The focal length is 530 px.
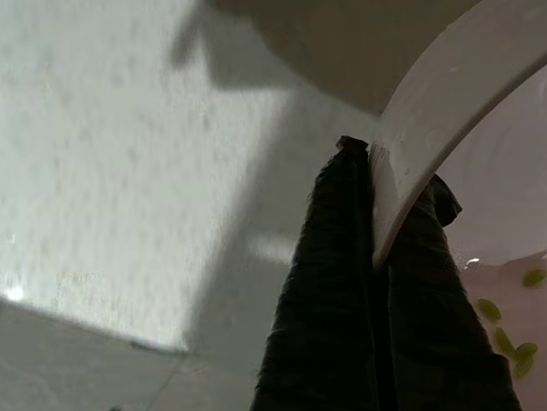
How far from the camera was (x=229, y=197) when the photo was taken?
0.207 metres

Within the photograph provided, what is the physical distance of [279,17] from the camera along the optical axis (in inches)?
6.65

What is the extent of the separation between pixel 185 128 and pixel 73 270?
0.078 m

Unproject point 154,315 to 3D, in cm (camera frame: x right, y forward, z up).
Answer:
(-5.2, 23.8, -4.8)

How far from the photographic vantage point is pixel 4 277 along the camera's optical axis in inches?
8.52

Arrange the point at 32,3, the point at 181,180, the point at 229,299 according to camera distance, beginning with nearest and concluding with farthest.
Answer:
the point at 32,3 < the point at 181,180 < the point at 229,299

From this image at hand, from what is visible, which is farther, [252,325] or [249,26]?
[252,325]

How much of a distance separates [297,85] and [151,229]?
8.0 cm

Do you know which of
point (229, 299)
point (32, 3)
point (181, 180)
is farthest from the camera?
point (229, 299)

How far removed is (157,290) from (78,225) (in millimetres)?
44

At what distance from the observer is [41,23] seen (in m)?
0.162

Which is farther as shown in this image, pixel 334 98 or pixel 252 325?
pixel 252 325

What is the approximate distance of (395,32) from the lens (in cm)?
17.5

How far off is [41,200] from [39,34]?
0.201 feet

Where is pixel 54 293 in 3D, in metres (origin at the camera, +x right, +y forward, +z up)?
(-0.088, 0.224, -0.036)

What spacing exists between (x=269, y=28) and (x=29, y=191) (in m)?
0.101

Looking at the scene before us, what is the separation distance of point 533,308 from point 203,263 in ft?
0.418

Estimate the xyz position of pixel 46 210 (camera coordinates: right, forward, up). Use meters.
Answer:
(-0.082, 0.201, -0.002)

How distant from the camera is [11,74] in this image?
170 mm

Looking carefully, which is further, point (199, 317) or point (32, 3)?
point (199, 317)

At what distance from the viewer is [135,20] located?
165 millimetres

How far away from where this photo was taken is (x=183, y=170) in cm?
19.8

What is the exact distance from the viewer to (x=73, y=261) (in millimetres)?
216
